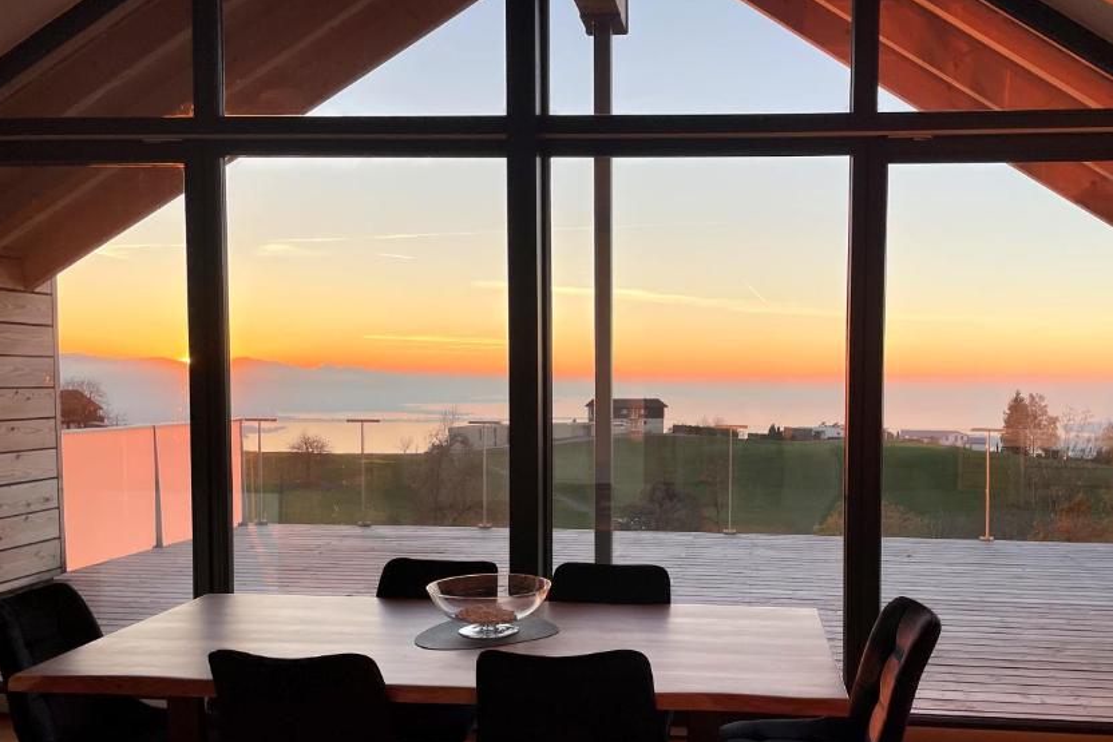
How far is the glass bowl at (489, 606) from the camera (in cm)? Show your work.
Endpoints: (426, 591), (551, 586)
Actual span ≈ 37.4 cm
Span in the image = √((551 - 426)² + (591 - 586)²) = 125 px
Focal length ≈ 1020 px
Depth = focal length × actual span / span in the image = 1020 × 37.4 / 125 = 305.2 cm
